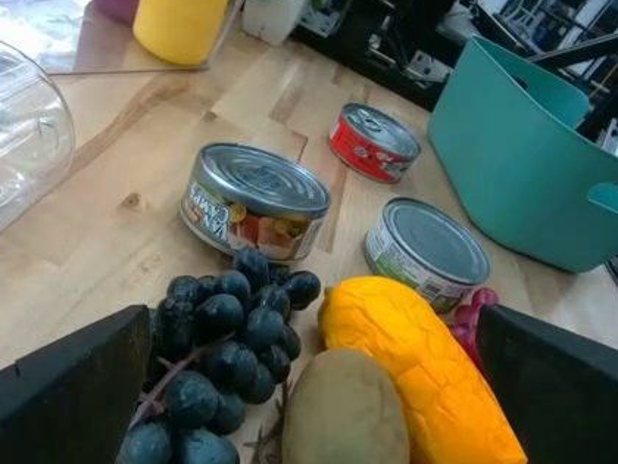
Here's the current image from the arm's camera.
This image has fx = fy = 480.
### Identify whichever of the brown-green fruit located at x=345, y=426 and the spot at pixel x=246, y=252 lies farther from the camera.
the spot at pixel x=246, y=252

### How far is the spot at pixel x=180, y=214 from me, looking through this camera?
approximately 11.1 inches

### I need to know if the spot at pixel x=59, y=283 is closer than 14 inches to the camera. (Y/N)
Y

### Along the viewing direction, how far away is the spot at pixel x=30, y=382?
approximately 2.6 inches

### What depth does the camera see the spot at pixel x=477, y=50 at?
approximately 20.4 inches

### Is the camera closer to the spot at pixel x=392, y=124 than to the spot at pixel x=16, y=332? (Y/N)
N

